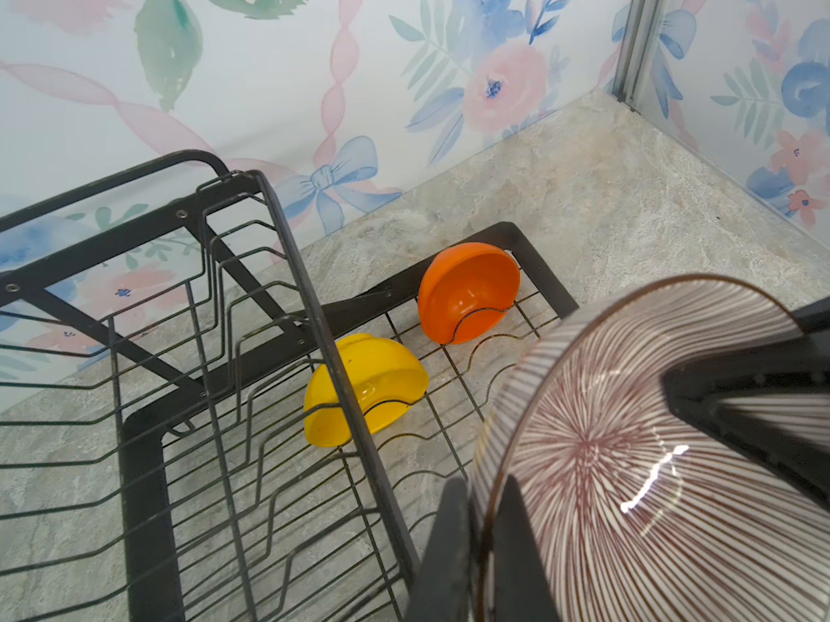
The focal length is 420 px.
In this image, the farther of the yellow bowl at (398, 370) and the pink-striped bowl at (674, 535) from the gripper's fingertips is the yellow bowl.
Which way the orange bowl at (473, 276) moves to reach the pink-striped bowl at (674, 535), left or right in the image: right.
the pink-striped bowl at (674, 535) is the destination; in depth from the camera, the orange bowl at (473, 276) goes closer
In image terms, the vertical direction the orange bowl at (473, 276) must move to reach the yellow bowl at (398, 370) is down.
